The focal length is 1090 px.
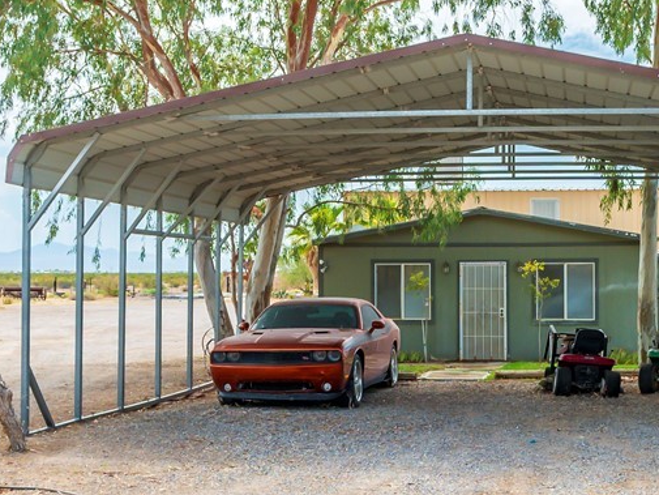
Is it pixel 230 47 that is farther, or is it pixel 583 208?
pixel 583 208

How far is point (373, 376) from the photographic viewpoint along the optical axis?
14947mm

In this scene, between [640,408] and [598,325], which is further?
[598,325]

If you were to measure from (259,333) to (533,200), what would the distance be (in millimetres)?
18772

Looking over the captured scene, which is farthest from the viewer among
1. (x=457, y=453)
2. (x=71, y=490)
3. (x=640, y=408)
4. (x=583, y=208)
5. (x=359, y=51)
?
(x=583, y=208)

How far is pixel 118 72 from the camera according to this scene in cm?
1913

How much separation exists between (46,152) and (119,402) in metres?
3.50

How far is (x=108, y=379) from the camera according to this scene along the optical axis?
18.3 meters

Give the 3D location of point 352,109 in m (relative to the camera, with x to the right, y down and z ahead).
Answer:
(0.28, -1.60, 12.66)

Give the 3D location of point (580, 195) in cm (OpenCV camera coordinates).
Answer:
(735, -153, 3154)

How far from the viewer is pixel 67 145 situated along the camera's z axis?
38.0 ft

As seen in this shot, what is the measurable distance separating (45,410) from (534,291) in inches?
516

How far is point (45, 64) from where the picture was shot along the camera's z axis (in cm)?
1744

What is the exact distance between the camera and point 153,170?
13907 mm

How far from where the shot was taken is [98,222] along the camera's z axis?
1364 cm

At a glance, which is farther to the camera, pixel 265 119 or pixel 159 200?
pixel 159 200

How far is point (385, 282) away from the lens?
23327 mm

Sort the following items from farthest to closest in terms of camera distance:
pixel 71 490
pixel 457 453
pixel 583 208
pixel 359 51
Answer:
pixel 583 208, pixel 359 51, pixel 457 453, pixel 71 490

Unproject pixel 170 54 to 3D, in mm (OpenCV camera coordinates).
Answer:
(-2634, -3216, 18436)

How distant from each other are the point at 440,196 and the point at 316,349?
7.95 metres

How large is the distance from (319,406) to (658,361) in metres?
5.18

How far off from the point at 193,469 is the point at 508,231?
1435 cm

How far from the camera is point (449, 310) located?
2305cm
